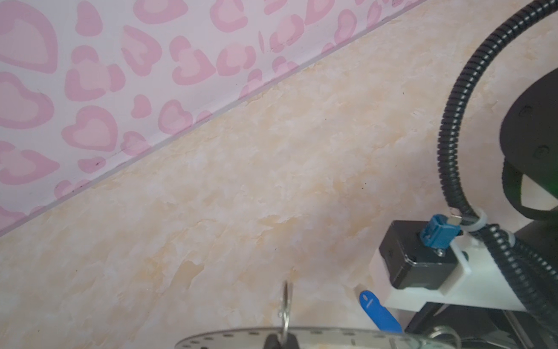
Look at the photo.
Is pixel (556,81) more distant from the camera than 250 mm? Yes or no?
no

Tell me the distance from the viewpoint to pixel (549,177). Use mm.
132

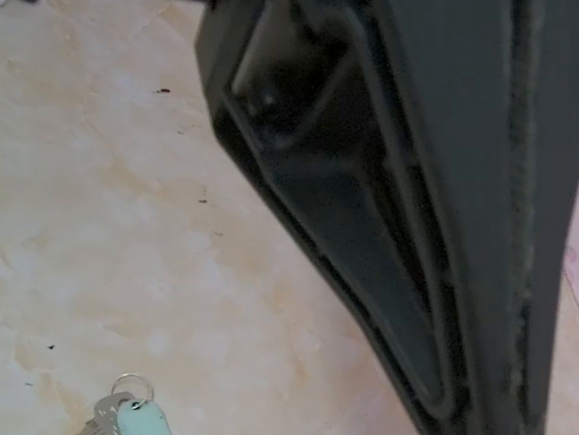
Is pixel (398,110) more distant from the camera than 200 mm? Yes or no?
no

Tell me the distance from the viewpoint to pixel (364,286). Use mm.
102

